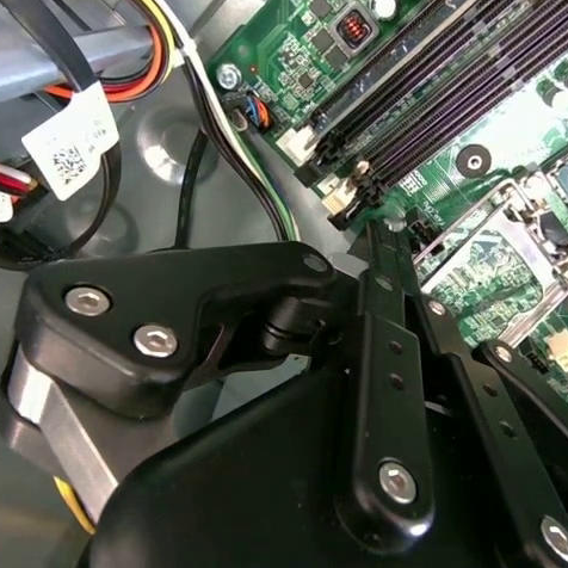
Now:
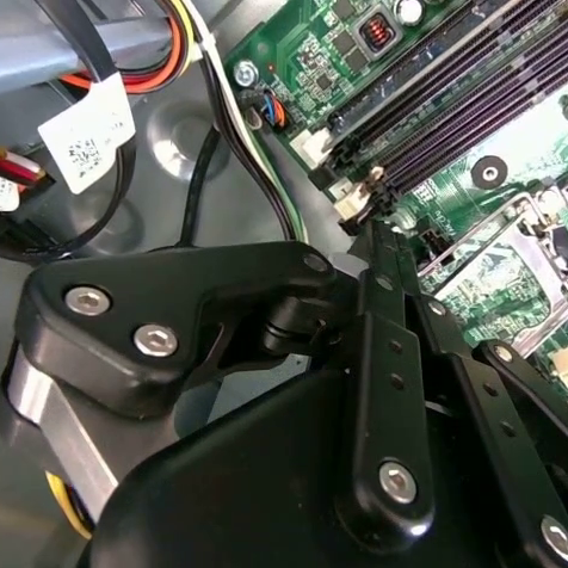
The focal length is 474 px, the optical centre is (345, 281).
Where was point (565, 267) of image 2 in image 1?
[554, 251]
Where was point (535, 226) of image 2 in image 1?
[522, 211]
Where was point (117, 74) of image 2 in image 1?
[97, 83]
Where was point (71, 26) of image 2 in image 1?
[49, 39]
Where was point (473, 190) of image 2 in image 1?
[459, 179]
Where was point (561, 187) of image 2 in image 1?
[546, 172]
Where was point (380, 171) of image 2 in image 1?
[365, 165]
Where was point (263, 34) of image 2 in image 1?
[243, 36]
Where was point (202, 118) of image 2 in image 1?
[189, 123]
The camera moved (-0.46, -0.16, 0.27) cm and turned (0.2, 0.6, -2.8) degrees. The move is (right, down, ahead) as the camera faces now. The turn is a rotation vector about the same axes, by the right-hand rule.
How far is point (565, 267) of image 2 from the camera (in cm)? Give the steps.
Same point in image 1: (554, 251)
Lens distortion: small
Without the rotation = (554, 251) rotated by (-0.2, -0.6, 2.8) degrees = (549, 263)
Shift in x = 549 - 565 = -16 px
Pixels from centre = 549 - 345 = 204 px
Depth = (focal length * move right - pixels from centre * move ahead) / shift = (474 * (-0.46) - 204 * 0.27) / (-16) = (-218.04 - 55.08) / (-16) = -273.12 / (-16) = 17.1 cm
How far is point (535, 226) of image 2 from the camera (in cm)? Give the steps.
Same point in image 1: (522, 211)
Lens distortion: small
Without the rotation = (522, 211) rotated by (-0.2, -0.6, 2.8) degrees = (519, 222)
Shift in x = 519 - 535 = -16 px
Pixels from centre = 519 - 345 = 174 px
Depth = (focal length * move right - pixels from centre * move ahead) / shift = (474 * (-0.46) - 174 * 0.27) / (-16) = (-218.04 - 46.98) / (-16) = -265.02 / (-16) = 16.6 cm
